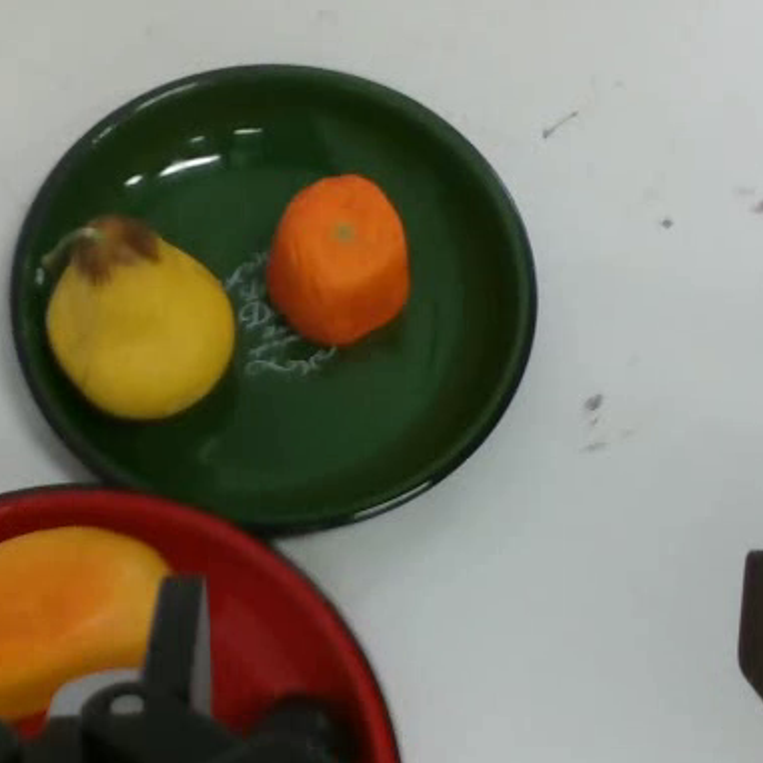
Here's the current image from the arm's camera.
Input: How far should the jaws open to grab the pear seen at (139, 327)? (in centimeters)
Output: 7.0 centimeters
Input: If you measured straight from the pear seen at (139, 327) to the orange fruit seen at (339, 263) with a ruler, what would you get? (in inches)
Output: 3.6 inches
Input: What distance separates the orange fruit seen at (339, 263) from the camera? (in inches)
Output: 19.6 inches
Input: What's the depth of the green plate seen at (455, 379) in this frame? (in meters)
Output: 0.522 meters
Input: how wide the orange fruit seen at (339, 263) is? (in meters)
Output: 0.059 meters
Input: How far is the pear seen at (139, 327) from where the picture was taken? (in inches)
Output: 18.2 inches
